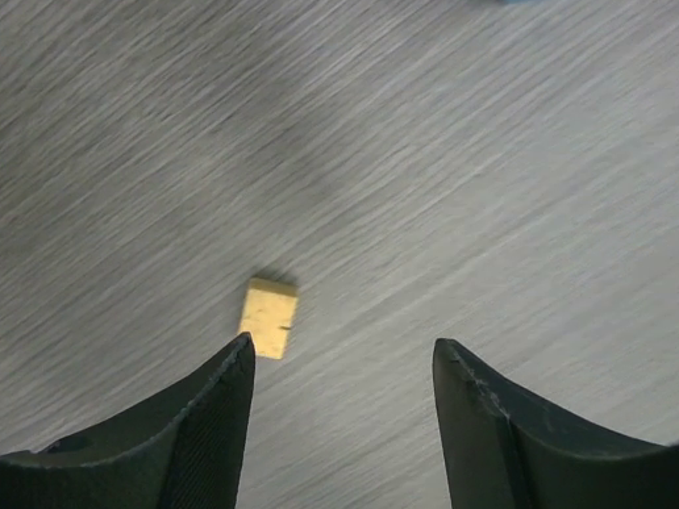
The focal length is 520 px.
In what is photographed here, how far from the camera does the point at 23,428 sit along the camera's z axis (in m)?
0.254

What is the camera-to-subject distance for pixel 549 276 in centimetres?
24.2

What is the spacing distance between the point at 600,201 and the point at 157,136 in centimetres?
19.3

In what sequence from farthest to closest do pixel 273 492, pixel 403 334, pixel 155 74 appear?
pixel 273 492 → pixel 403 334 → pixel 155 74

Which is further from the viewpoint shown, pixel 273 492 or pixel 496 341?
pixel 273 492

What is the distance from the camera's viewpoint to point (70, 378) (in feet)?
0.807

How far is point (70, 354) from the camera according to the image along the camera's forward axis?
242 mm

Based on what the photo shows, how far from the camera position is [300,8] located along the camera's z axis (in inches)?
7.80

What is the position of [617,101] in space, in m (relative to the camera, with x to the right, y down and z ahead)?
(0.118, -0.064, 0.215)

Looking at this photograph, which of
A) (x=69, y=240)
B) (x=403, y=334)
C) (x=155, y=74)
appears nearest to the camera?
(x=155, y=74)

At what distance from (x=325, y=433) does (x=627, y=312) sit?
0.165 m

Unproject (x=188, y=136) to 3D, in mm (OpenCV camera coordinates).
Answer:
(-60, -47, 211)

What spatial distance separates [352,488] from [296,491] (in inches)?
1.20

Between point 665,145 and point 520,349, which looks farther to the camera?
point 520,349

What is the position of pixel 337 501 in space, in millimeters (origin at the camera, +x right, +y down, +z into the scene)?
(-1, 138, 282)

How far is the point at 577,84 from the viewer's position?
212 millimetres

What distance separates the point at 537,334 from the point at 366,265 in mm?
95

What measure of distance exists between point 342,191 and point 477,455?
143 mm

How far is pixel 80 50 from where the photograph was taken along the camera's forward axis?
7.84 inches

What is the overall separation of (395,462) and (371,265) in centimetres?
11.6

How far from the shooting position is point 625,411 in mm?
272

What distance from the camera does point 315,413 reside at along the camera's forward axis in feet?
0.856

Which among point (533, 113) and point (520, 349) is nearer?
point (533, 113)
